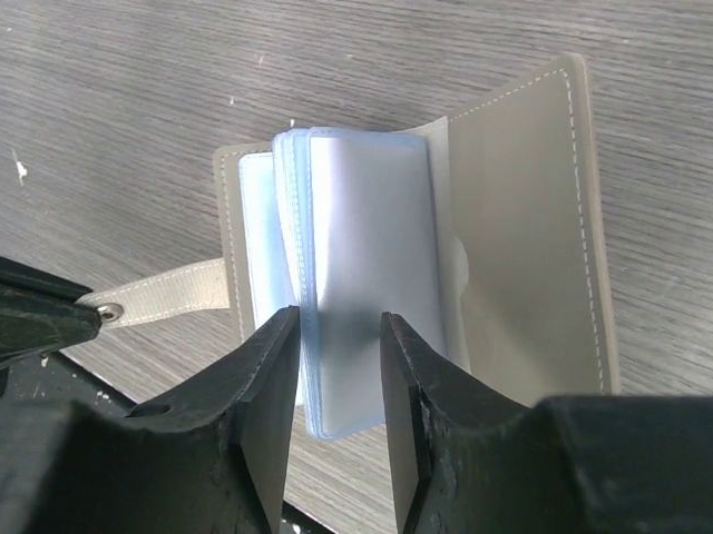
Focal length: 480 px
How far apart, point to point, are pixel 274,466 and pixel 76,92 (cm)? 25.4 centimetres
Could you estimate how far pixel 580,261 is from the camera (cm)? 15.8 centimetres
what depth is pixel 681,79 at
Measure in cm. 15.1 centimetres
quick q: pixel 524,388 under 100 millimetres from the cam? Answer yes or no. No
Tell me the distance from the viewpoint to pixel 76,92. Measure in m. 0.263 metres
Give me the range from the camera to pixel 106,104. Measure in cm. 25.4 centimetres
